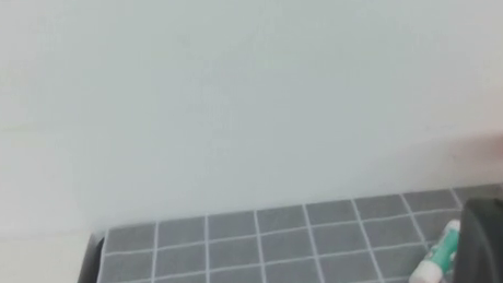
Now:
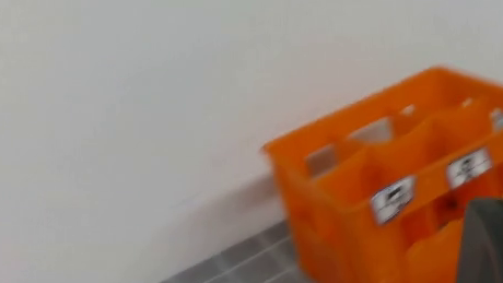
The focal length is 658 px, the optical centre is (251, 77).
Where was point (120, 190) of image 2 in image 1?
[381, 97]
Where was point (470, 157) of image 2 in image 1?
out of view
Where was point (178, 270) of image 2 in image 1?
[411, 190]
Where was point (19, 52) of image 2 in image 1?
out of view
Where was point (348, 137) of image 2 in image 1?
out of view
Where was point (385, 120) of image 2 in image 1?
out of view
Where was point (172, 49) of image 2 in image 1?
out of view
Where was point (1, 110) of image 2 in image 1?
out of view
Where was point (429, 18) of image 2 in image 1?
out of view
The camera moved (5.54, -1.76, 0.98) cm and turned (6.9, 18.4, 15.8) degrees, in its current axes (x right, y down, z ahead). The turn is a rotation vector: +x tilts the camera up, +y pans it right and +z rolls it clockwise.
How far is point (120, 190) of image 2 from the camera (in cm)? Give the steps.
Same point in image 1: (381, 97)
Lens distortion: small
Without the rotation = (381, 97) rotated by (-6.9, -18.4, -15.8) degrees = (182, 169)
Parallax in x = 182 - 120 = 62 px
Pixels from centre = 182 - 251 = -69 px
Depth = (focal length * move right - pixels from centre * move ahead) / parallax = (658 * 5.54 - (-69) * 0.98) / 62 = (3645.32 - (-67.62)) / 62 = 3712.94 / 62 = 59.9 cm
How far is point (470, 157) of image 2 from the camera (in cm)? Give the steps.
Same point in image 1: out of view, so can't triangulate
Estimated depth: about 50.2 cm
